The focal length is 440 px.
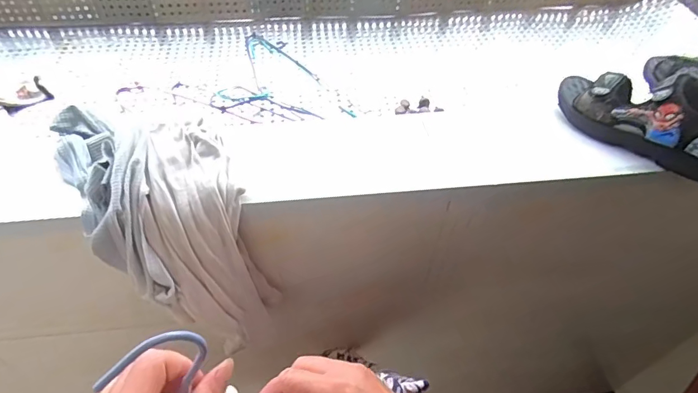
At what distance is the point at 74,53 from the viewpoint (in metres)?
0.921

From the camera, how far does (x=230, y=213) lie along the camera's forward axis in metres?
0.442

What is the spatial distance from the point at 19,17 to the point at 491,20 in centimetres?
105.5

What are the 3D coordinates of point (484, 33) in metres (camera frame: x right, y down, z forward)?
(0.313, -0.378, 1.032)

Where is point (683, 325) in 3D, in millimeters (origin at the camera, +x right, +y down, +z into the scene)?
(626, 241, 841)

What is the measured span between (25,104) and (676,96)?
0.973 metres

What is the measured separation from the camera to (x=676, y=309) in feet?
2.706

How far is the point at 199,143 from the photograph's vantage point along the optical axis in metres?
0.452

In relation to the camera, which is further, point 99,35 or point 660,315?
point 99,35

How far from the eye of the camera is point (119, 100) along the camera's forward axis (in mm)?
810

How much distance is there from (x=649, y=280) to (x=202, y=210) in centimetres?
79.9

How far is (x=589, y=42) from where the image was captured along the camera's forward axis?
1064mm

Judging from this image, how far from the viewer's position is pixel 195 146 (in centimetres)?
45.2

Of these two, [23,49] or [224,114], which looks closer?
[224,114]

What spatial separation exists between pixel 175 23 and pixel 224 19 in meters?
0.110

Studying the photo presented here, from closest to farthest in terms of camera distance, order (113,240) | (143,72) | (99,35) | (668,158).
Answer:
1. (113,240)
2. (668,158)
3. (143,72)
4. (99,35)

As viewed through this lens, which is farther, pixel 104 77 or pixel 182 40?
pixel 182 40

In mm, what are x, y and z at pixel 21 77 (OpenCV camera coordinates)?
(-616, -223, 826)

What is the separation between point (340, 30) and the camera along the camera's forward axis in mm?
1019

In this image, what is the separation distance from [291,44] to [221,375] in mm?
805

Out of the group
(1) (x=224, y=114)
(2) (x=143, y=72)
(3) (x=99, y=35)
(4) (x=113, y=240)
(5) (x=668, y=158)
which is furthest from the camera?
(3) (x=99, y=35)

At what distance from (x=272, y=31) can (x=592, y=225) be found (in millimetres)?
770

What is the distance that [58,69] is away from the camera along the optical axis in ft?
2.841
